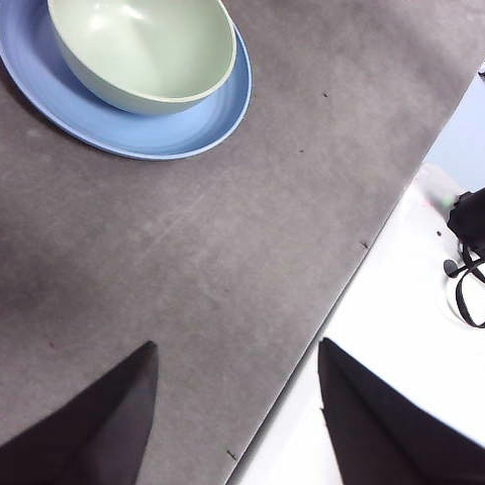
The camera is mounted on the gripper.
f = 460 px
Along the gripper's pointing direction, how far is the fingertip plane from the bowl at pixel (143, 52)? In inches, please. Something like 12 inches.
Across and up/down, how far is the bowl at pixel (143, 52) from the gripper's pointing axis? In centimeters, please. It's 8 centimeters left and 9 centimeters up in the gripper's frame.
